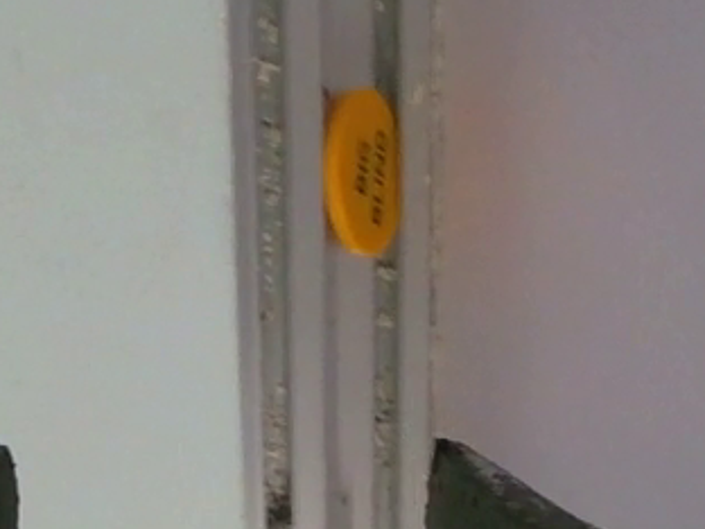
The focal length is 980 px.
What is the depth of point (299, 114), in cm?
26.7
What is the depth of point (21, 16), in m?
0.232
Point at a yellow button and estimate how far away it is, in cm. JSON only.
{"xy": [358, 145], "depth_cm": 27.6}
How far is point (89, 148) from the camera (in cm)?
23.9
